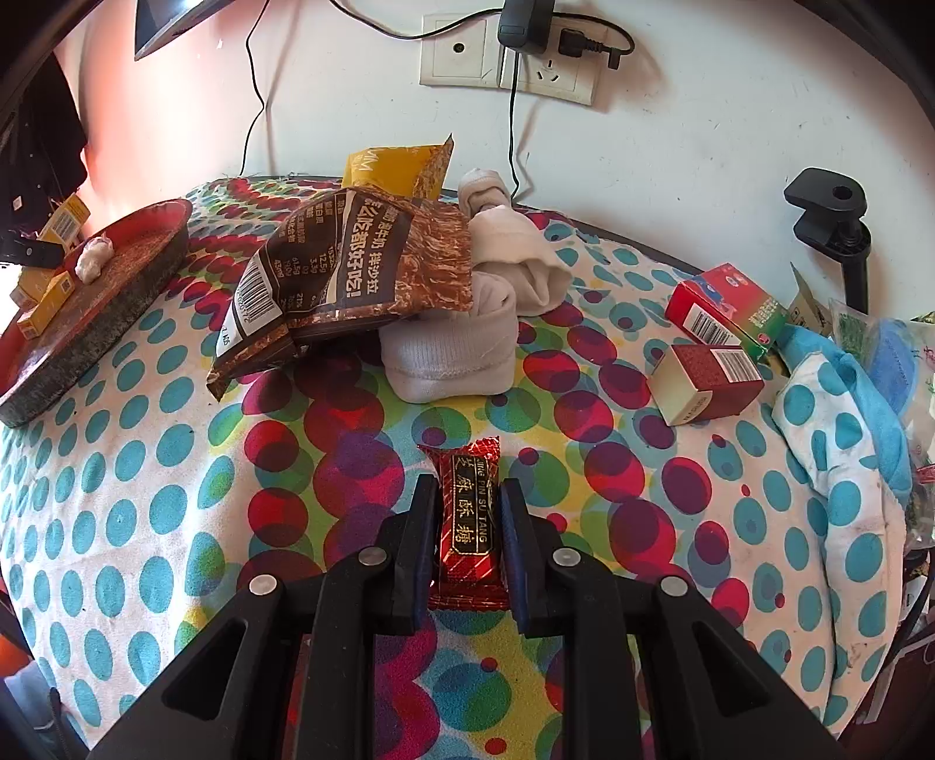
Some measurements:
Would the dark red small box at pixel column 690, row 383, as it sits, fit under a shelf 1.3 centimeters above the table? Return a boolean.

False

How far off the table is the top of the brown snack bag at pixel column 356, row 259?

About 7.4 centimeters

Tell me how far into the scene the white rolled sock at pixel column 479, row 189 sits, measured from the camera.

About 24.3 centimeters

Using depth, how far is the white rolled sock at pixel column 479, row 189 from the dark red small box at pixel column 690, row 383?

About 20.7 centimeters

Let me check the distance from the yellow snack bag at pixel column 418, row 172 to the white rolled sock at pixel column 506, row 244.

About 9.5 centimeters

